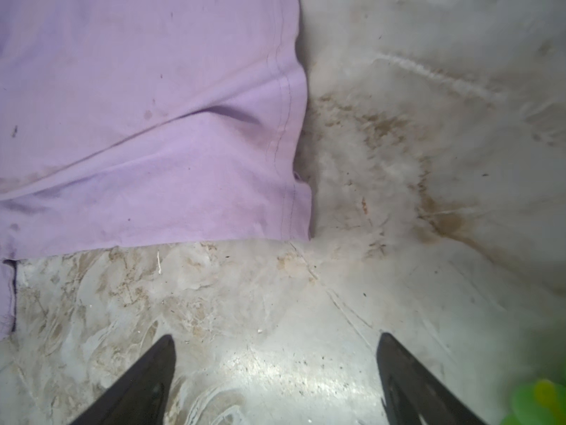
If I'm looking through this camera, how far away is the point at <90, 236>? 24.6 centimetres.
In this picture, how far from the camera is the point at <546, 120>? 11.4 centimetres.
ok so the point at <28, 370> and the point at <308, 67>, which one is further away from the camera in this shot The point at <28, 370>.
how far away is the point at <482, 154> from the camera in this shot 12.3 centimetres.
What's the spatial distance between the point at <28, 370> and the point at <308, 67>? 45.3 centimetres.
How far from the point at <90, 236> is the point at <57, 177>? 9.3 centimetres.
